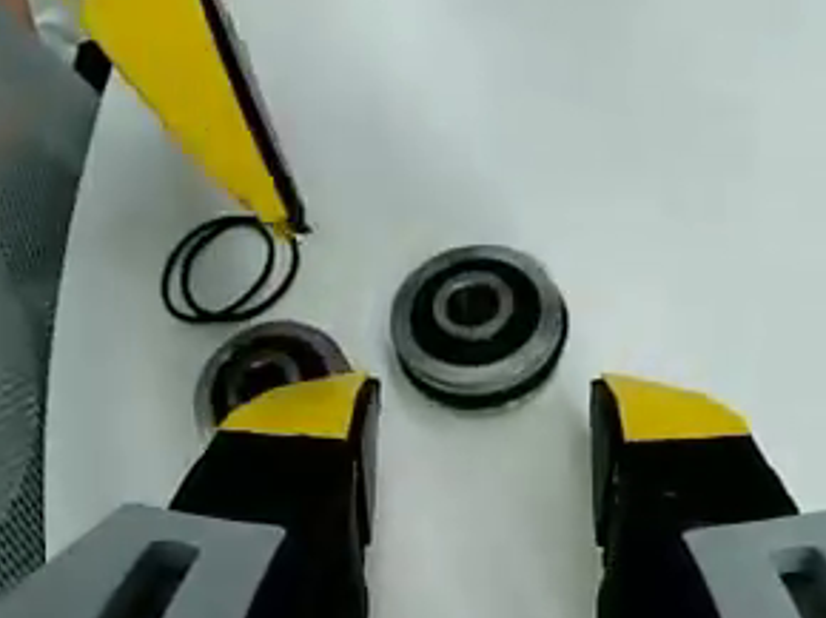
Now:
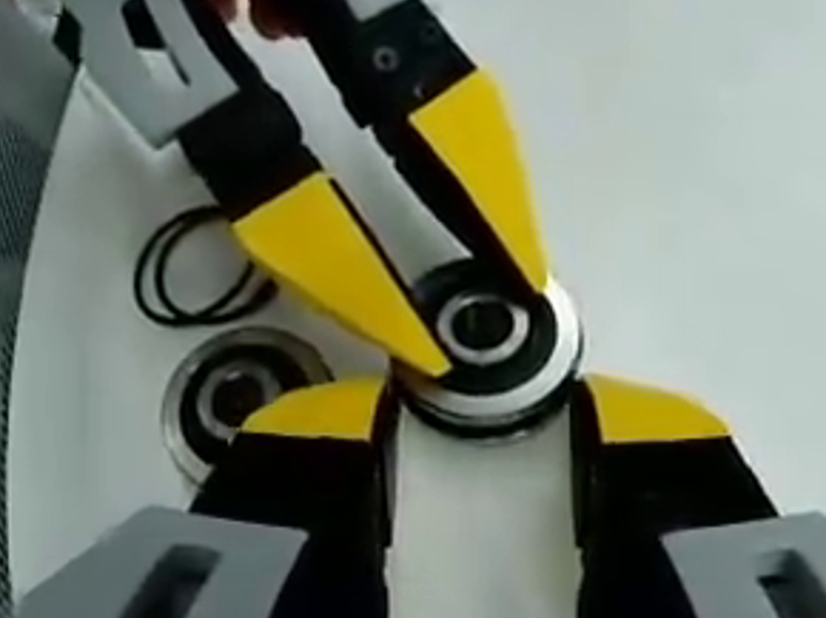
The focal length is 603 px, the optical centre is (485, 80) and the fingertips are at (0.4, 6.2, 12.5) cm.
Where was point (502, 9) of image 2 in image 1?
[507, 17]
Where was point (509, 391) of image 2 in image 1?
[497, 361]
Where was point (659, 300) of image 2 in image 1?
[651, 288]
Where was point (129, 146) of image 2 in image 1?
[159, 160]
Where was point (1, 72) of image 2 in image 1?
[26, 99]
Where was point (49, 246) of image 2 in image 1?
[82, 258]
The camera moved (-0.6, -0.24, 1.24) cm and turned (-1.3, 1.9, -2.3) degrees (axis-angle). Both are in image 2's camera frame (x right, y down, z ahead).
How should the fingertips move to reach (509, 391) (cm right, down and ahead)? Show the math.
Match in image 1: (497, 361)
Lens distortion: too large to triangulate
Depth ≈ 11.0 cm
Right of the camera ≈ 0.5 cm
Down from the camera ≈ 6.2 cm
From the fingertips = (right, down, depth) - fingertips = (0.5, 6.2, 11.0) - (0.4, 6.2, 12.5) = (0.1, 0.0, -1.5) cm
If I closed now, would that point be between the fingertips? yes
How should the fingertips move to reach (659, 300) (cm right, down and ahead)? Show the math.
Match in image 1: (651, 288)
Lens distortion: noticeable, but triangulation still works here
Corrected for the turn = (651, 288) rotated by (1.3, -1.9, 2.3) degrees = (620, 277)
Parallax in x = 620 - 659 = -39 px
Pixels from centre = 620 - 485 = 135 px
Depth = (focal length × move right - pixels from centre × move ahead) / parallax = (603 × (-0.6) - 135 × 1.24) / (-39) = (-361.8 - 167.4) / (-39) = -529.2 / (-39) = 13.6 cm
Right of the camera ≈ 4.2 cm
Down from the camera ≈ 5.4 cm
From the fingertips = (right, down, depth) - fingertips = (4.2, 5.4, 13.6) - (0.4, 6.2, 12.5) = (3.8, -0.8, 1.1) cm
If I closed now, would that point be between the fingertips? maybe
